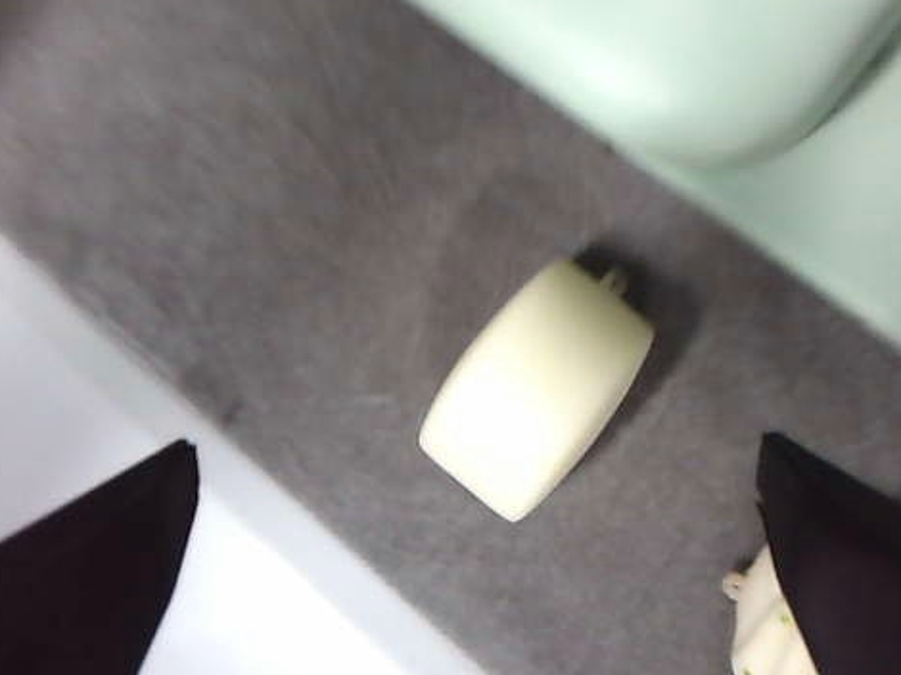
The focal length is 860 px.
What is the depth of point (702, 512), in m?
0.23
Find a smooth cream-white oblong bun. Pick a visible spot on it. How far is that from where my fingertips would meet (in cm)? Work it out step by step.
Where the fingertips would meet: pixel (484, 465), depth ~ 12.3 cm
Smooth cream-white oblong bun: pixel (537, 386), depth ~ 20.2 cm
Forward = object depth - fingertip depth = 20.2 - 12.3 = 7.9 cm
Right of the fingertips ~ 1.3 cm
Down from the fingertips ~ 0.0 cm
Total distance = sqrt(forward**2 + right**2 + down**2) = sqrt(7.9**2 + 1.3**2 + 0.0**2) = 8.0 cm
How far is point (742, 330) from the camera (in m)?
0.22
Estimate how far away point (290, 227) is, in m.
0.26
